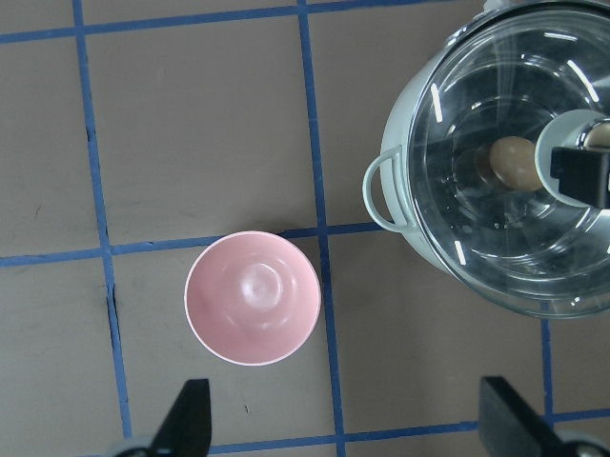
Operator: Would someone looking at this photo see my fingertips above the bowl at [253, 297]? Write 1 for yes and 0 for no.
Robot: 0.
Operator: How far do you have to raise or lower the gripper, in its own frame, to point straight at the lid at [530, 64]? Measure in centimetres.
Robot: You'd move 18.2 centimetres up.
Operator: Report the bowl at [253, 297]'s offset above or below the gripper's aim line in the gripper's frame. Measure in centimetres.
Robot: It's 5.0 centimetres down in the gripper's frame.
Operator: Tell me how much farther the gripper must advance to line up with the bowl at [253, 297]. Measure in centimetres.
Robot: Something like 31.6 centimetres.
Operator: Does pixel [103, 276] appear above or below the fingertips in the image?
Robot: In the image, pixel [103, 276] is above the fingertips.
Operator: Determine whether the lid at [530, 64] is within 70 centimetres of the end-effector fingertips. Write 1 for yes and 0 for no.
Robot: 1
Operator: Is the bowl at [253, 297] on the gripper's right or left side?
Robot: Left, judging by the image.
